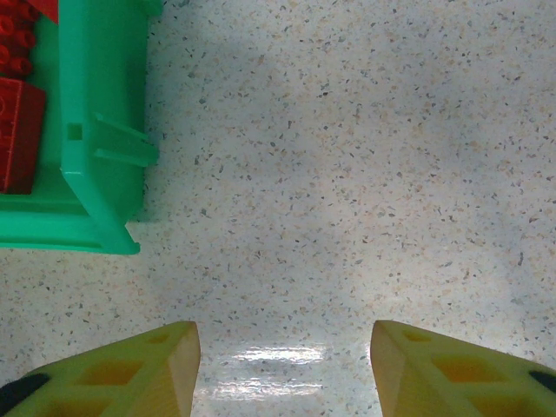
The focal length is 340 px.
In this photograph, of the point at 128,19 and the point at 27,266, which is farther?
the point at 27,266

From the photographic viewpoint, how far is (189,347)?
0.085m

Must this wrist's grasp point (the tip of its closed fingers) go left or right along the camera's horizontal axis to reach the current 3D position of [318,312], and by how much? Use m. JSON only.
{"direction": "right", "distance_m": 0.023}

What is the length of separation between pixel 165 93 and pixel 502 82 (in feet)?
0.661

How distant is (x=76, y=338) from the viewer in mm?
217

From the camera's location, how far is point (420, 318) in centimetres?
20.4

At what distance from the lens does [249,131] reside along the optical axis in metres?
0.207

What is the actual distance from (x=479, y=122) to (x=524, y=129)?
2.6 centimetres

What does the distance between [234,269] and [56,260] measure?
11.6 centimetres

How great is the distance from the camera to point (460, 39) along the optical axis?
198 millimetres

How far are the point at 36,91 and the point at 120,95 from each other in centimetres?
6.7

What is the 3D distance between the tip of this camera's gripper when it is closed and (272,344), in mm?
126

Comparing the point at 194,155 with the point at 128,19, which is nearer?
the point at 128,19

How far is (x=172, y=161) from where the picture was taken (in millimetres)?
210

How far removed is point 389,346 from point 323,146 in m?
0.144

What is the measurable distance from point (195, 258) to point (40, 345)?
119mm

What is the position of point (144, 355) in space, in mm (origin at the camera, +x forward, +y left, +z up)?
(71, 28, -30)

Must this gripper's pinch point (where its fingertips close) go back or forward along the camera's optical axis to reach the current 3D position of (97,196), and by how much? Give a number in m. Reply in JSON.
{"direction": "forward", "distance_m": 0.051}

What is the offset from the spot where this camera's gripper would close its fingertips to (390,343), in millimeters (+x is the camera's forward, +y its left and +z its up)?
(-15, -24, 4)

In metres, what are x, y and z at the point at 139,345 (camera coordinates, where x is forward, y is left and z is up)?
(0.075, 0.031, -0.030)

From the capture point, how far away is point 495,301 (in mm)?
201

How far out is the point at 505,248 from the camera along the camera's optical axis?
200 millimetres

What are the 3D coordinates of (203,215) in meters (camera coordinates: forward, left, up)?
(0.210, 0.046, -0.002)

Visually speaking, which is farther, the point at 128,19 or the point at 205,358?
the point at 205,358

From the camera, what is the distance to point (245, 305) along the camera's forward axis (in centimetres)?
21.0
